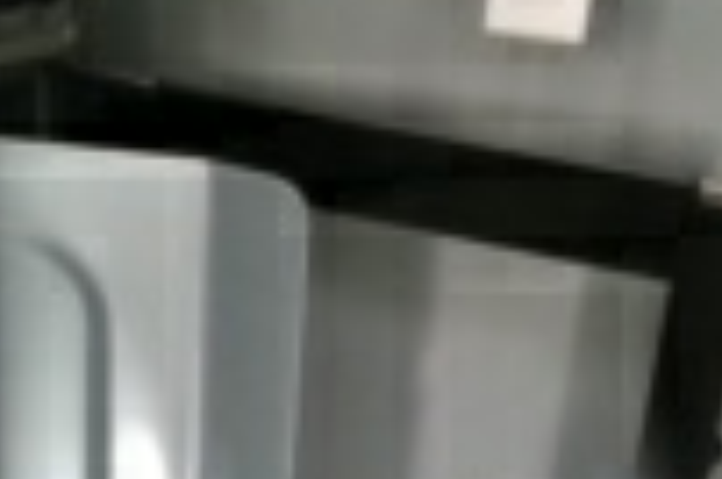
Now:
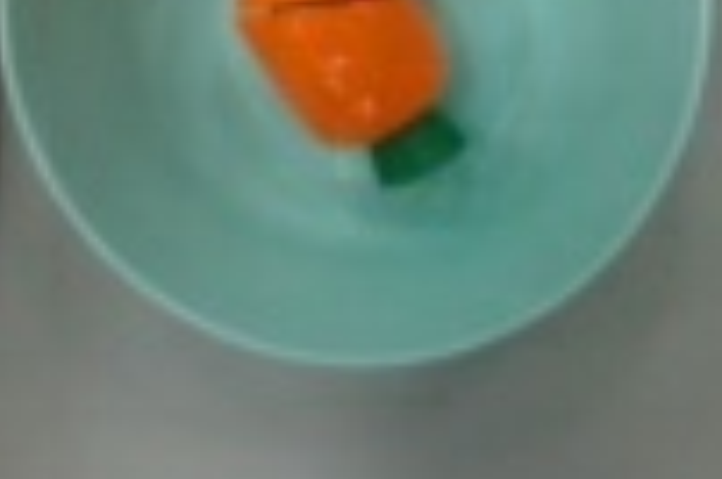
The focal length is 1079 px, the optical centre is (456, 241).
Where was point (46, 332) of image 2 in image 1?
out of view
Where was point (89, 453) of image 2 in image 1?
out of view
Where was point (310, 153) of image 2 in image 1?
out of view
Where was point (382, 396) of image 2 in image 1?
out of view
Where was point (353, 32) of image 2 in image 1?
out of view
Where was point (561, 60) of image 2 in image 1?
out of view
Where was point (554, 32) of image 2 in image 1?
out of view
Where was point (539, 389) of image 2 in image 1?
out of view
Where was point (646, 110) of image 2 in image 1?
out of view
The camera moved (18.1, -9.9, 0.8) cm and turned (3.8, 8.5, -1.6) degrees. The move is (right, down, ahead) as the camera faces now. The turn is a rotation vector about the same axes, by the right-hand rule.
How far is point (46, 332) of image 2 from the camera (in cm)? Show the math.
Match in image 1: out of view, so can't triangulate
Depth by eye ≈ 26.4 cm
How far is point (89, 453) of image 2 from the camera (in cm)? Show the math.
Match in image 1: out of view, so can't triangulate
Depth by eye ≈ 27.1 cm
